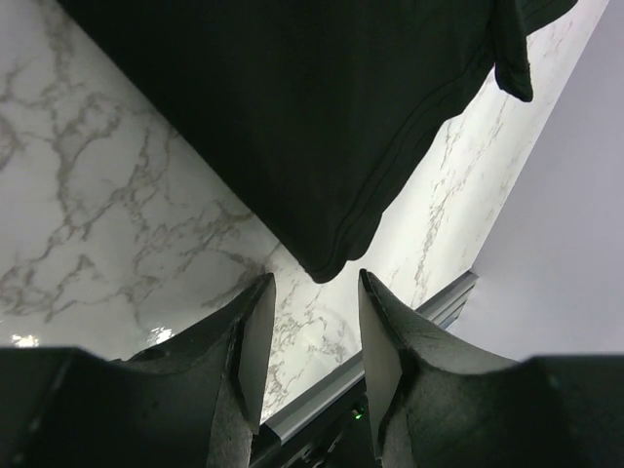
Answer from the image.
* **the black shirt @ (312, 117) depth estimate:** 116 millimeters
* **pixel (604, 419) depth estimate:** 30 millimeters
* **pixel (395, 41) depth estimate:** 127 millimeters
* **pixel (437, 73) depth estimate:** 152 millimeters
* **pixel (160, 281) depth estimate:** 111 millimeters
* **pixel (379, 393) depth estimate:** 95 millimeters
